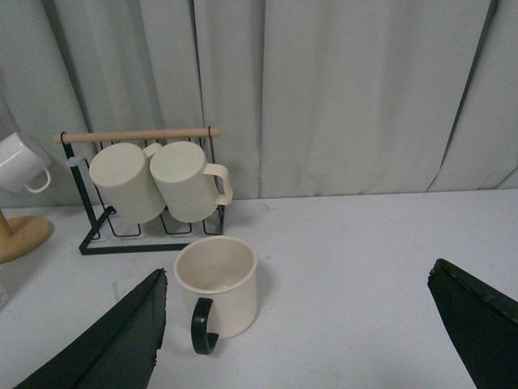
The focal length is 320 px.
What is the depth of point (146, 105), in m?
0.528
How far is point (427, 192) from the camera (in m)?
0.657
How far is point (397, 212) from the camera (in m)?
0.600
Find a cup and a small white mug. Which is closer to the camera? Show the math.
Cup: pixel (214, 269), depth: about 43.7 cm
Small white mug: pixel (22, 162), depth: about 48.1 cm
Comparison: 43.7 < 48.1
Closer to the camera: cup
